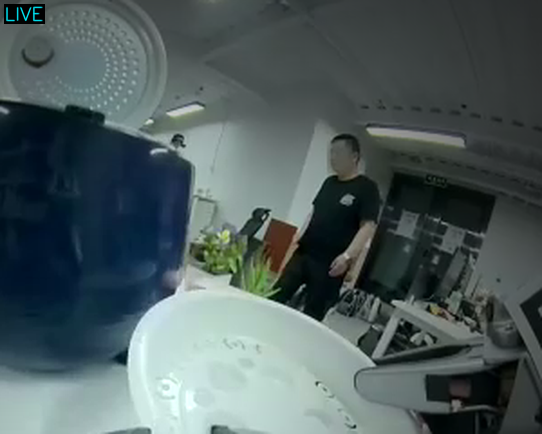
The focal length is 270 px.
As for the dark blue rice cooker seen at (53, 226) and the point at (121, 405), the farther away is the point at (121, 405).
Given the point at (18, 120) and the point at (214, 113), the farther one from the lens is the point at (214, 113).
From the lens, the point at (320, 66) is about 131 inches away.
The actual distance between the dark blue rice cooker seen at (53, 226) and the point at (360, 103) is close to 172 inches.
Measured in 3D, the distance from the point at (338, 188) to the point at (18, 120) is 76 inches.
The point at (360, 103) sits 156 inches from the camera.
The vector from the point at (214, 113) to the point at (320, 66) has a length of 88 inches.
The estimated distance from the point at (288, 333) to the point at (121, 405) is 6 inches.
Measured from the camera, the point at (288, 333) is 8 inches away.
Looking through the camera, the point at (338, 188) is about 77 inches away.
